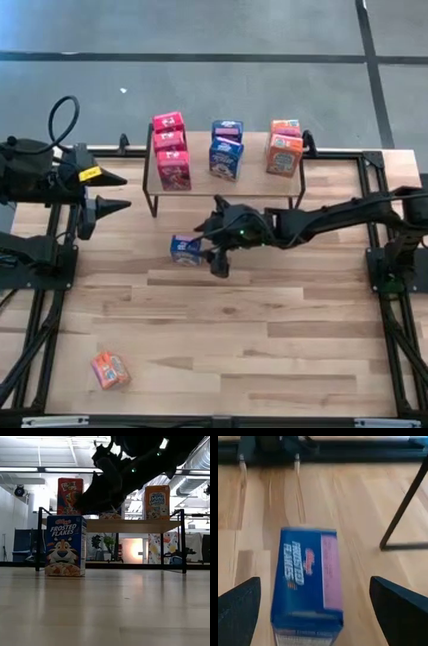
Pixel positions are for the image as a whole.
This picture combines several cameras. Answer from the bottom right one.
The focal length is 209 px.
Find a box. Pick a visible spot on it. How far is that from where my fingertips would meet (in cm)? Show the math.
Where the fingertips would meet: pixel (318, 584), depth ≈ 10.9 cm
Box: pixel (307, 582), depth ≈ 12.4 cm
Forward = object depth - fingertip depth = 12.4 - 10.9 = 1.5 cm
Right of the fingertips ≈ -0.5 cm
Down from the fingertips ≈ 0.2 cm
Distance = sqrt(forward^2 + right^2 + down^2) = sqrt(1.5^2 + (-0.5)^2 + 0.2^2) = 1.6 cm
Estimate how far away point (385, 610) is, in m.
0.09
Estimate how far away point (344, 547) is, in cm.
30.2
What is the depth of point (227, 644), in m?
0.07
